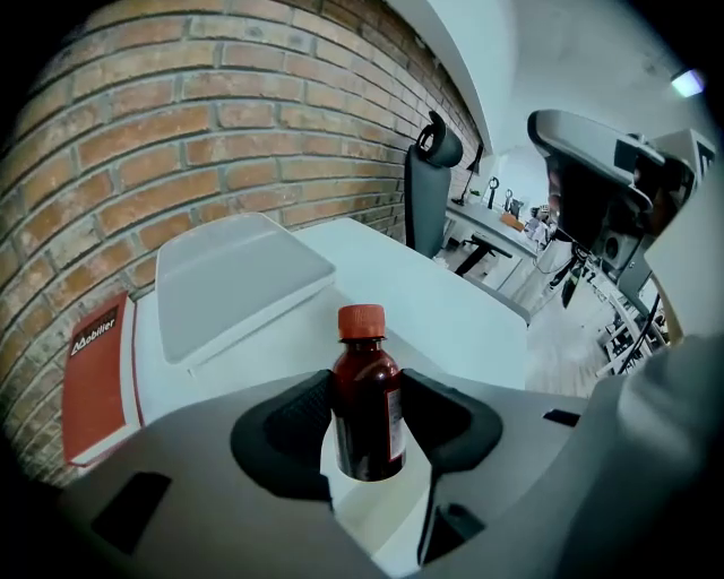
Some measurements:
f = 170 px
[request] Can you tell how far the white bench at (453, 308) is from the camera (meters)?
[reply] approximately 0.299m
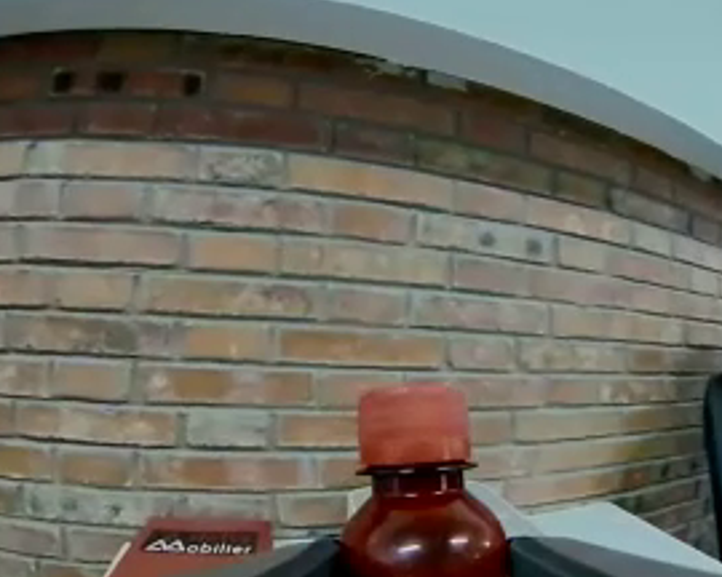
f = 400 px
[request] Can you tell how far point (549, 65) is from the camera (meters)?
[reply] approximately 0.472m
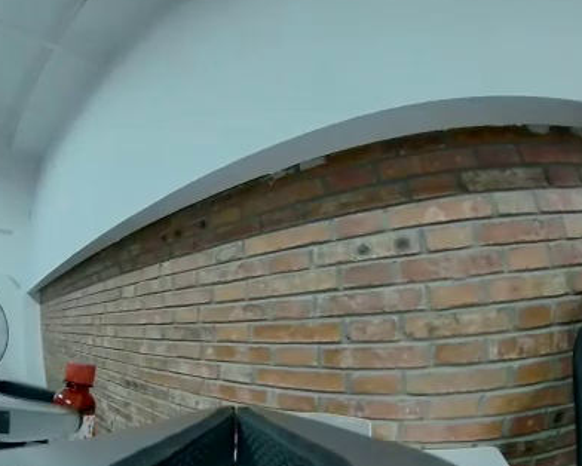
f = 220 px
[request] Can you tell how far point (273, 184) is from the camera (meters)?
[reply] approximately 0.614m
